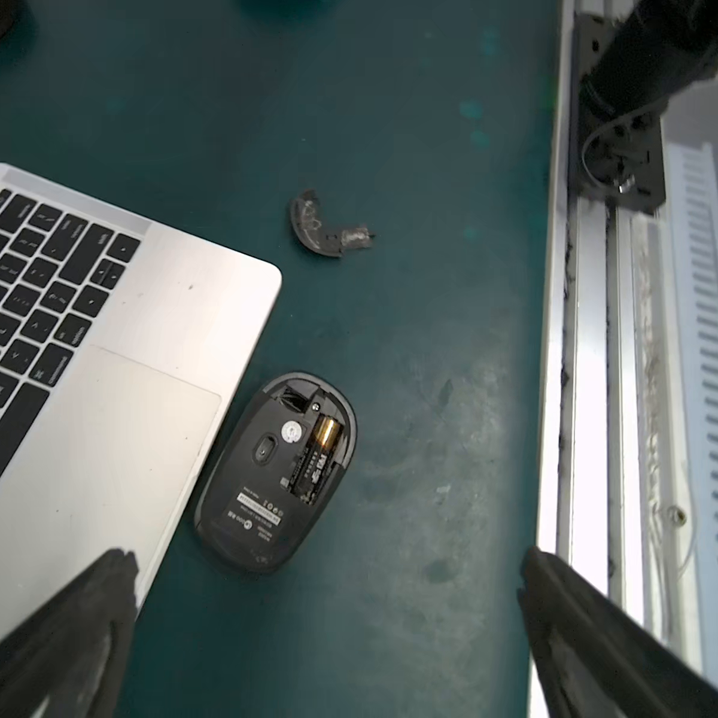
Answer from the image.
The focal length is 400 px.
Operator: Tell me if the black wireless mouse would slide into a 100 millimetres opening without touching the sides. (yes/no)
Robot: Yes
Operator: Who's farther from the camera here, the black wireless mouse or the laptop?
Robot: The laptop
